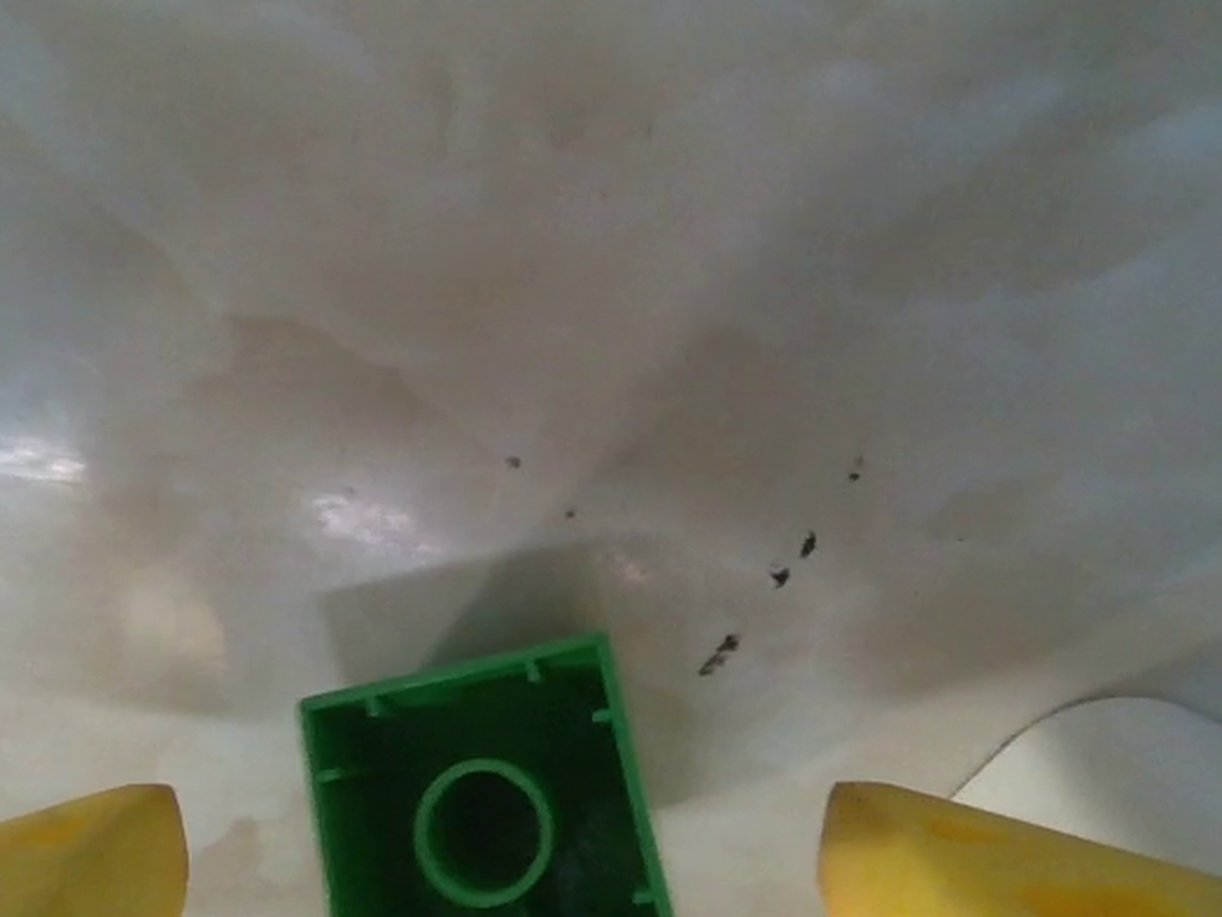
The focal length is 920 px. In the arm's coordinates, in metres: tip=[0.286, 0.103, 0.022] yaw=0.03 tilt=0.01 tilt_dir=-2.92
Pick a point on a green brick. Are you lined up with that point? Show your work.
Green brick: at (490, 859)
Spot straight below the gripper: (505, 830)
Gap right in the picture ≈ -0.001 m
Gap up in the picture ≈ -0.001 m
Picture right, in the arm's axes = (cos(yaw), sin(yaw)) = (cos(0.03), sin(0.03)) = (1.000, 0.030)
Picture up, in the arm's axes = (-sin(yaw), cos(yaw)) = (-0.030, 1.000)
Move = gap right * picture right + gap up * picture up = -0.001 * (1.000, 0.030) + (-0.001) * (-0.030, 1.000) = (-0.001, -0.001) m
Target = tip + move = (0.286, 0.103) + (-0.001, -0.001) = (0.285, 0.102) m
Distance to move = sqrt((-0.001)^2 + (-0.001)^2) = 0.001 m
Lined up (within 0.02 m)? 0.001 < 0.02, so yes
